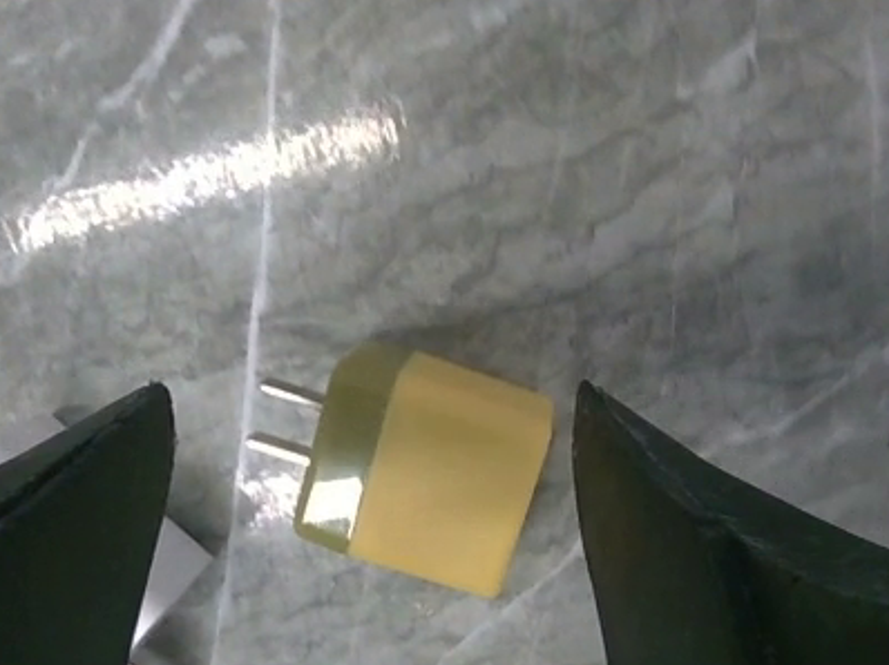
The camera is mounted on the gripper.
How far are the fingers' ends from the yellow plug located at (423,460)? 2.8 cm
